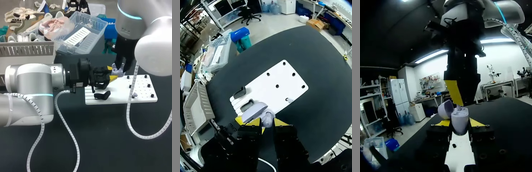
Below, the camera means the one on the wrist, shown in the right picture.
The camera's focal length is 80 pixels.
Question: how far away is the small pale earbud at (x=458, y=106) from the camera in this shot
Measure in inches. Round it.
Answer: 4

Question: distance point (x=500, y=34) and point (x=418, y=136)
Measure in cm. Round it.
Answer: 365

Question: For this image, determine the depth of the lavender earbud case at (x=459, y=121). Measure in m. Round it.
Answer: 0.08

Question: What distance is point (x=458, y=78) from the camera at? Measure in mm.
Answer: 84

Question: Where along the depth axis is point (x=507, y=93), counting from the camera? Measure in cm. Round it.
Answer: 232

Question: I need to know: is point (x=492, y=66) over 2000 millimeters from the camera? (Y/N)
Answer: Y

